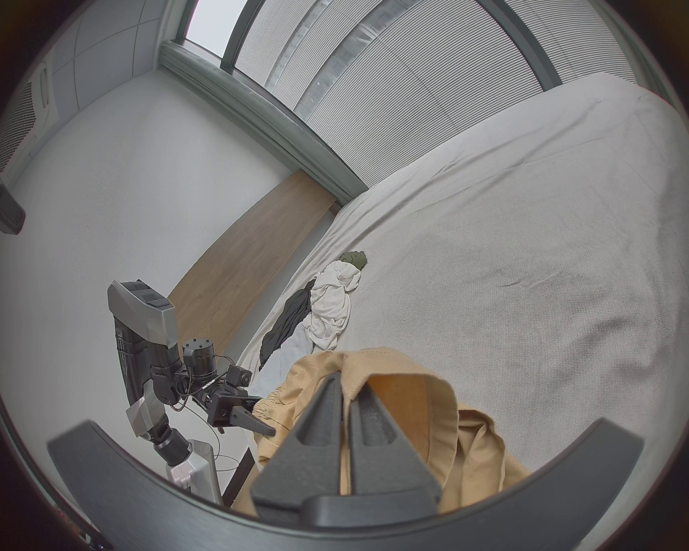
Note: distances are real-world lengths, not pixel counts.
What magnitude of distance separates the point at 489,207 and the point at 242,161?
4.937 feet

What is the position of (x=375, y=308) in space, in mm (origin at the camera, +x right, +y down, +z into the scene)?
(65, 66, 376)

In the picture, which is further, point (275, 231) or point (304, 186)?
point (304, 186)

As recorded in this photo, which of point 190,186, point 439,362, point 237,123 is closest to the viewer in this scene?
point 439,362

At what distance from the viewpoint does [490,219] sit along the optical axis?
10.84 inches

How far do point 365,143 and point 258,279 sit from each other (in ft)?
3.671

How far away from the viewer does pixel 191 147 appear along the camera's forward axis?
0.892 metres

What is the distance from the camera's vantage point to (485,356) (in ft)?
0.549

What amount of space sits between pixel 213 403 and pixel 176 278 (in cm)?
93.4

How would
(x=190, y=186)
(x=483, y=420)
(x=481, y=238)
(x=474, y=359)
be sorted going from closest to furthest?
1. (x=483, y=420)
2. (x=474, y=359)
3. (x=481, y=238)
4. (x=190, y=186)

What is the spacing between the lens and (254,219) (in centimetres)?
104.5

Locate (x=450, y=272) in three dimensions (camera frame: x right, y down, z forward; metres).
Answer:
(0.177, -0.007, 0.284)

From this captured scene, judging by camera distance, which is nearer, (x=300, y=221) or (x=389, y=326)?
(x=389, y=326)

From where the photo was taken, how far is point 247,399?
248 mm

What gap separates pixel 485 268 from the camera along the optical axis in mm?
234

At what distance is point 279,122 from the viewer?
3.295 ft

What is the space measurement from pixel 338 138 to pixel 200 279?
126.4 cm

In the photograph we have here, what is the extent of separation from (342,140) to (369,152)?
218 mm

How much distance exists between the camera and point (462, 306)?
23.1 cm

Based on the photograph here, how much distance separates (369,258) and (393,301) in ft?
0.718

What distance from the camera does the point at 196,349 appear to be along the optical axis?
0.244 metres

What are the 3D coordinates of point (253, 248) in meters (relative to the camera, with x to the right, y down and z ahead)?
(-0.527, -0.160, 1.006)
